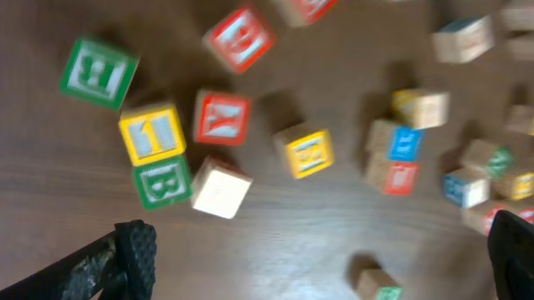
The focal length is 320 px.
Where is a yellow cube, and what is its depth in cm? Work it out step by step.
Pixel: (150, 128)
Edge pixels: (144, 108), (159, 160)
Apparent span = sqrt((159 - 144)**2 + (160 - 108)**2) = 54 px
Actual span ~ 3.3 cm
Depth = focal length * actual span / apparent span = 320 * 3.3 / 54 = 19.6 cm
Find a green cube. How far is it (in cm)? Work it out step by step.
Pixel: (98, 75)
Edge pixels: (89, 102), (107, 46)
Apparent span = sqrt((107 - 89)**2 + (102 - 46)**2) = 59 px
Actual span ~ 3.3 cm
Depth = focal length * actual span / apparent span = 320 * 3.3 / 59 = 17.9 cm
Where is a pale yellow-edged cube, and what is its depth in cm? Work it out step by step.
Pixel: (223, 184)
Edge pixels: (194, 177), (242, 201)
Apparent span = sqrt((242 - 194)**2 + (201 - 177)**2) = 54 px
Actual span ~ 3.7 cm
Depth = focal length * actual span / apparent span = 320 * 3.7 / 54 = 21.9 cm
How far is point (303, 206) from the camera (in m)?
0.288
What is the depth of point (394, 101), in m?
0.303
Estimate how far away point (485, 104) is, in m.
0.361
